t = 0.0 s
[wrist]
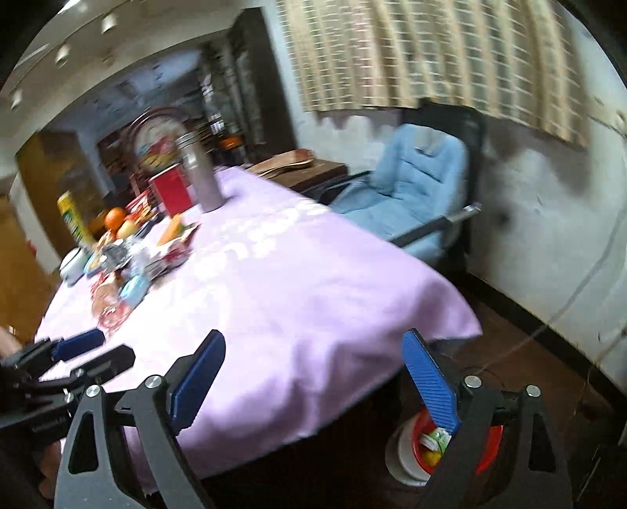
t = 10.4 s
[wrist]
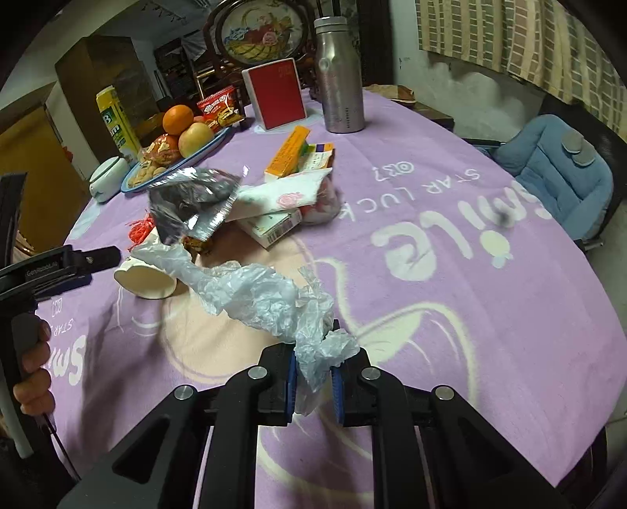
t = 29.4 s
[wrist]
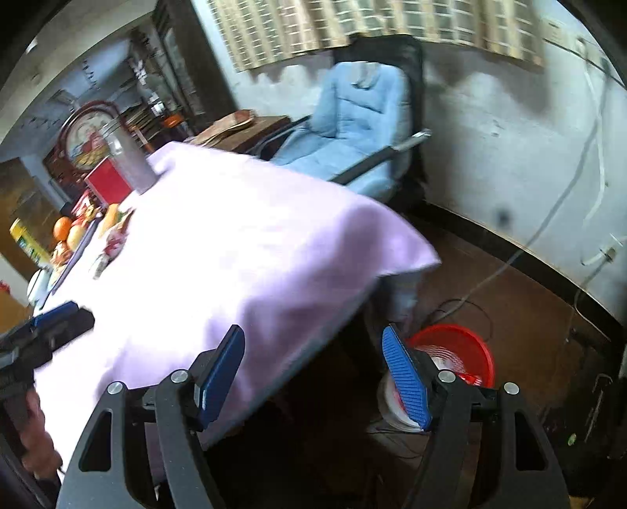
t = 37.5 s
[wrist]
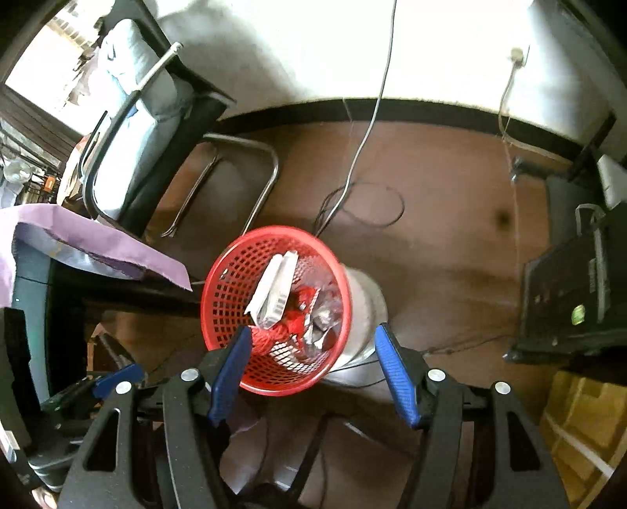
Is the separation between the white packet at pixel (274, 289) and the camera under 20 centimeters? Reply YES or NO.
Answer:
NO.
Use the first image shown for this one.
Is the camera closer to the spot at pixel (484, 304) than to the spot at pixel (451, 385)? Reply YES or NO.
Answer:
NO.
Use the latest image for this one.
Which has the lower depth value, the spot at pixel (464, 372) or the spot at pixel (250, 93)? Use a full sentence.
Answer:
The nearer to the camera, of the spot at pixel (464, 372) and the spot at pixel (250, 93), is the spot at pixel (464, 372).
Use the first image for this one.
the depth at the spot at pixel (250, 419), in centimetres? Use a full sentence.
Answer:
In camera coordinates, the spot at pixel (250, 419) has a depth of 16.8 centimeters.
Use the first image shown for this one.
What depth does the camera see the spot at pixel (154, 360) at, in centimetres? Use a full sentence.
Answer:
From the lens, the spot at pixel (154, 360) is about 22.6 centimeters away.
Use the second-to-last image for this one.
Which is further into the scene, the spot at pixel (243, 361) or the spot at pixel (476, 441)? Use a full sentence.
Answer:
Out of the spot at pixel (243, 361) and the spot at pixel (476, 441), the one further from the camera is the spot at pixel (476, 441).
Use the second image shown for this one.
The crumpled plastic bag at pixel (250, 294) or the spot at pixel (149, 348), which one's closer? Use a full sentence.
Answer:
Between the spot at pixel (149, 348) and the crumpled plastic bag at pixel (250, 294), the one closer to the camera is the crumpled plastic bag at pixel (250, 294).
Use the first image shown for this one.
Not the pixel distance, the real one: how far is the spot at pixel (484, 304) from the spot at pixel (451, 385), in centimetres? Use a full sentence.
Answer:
The distance of the spot at pixel (484, 304) from the spot at pixel (451, 385) is about 122.2 centimeters.
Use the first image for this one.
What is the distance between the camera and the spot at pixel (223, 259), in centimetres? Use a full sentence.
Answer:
The camera is separated from the spot at pixel (223, 259) by 35.9 centimeters.
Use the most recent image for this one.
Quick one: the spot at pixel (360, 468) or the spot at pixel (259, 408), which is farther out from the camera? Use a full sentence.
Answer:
Between the spot at pixel (259, 408) and the spot at pixel (360, 468), the one lying at greater depth is the spot at pixel (259, 408).
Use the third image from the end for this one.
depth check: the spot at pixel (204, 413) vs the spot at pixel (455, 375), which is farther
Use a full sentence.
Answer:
Given the spot at pixel (204, 413) and the spot at pixel (455, 375), the farther one from the lens is the spot at pixel (455, 375).
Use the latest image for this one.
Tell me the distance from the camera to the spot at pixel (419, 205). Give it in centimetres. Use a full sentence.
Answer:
Looking through the camera, the spot at pixel (419, 205) is about 65.0 centimeters away.
